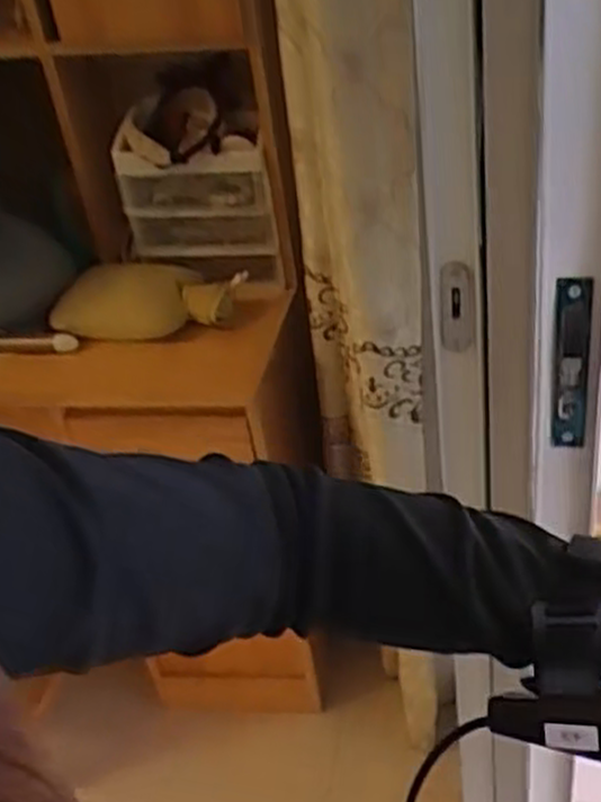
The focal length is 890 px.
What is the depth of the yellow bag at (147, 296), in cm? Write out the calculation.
Edges: (52, 308), (233, 308)
True size ≈ 26.2 cm
Size in pixels = 233 - 52 = 181 px
Distance from the camera = focal length × true size / size in pixels = 890 × 26.2 / 181 = 128.8 cm
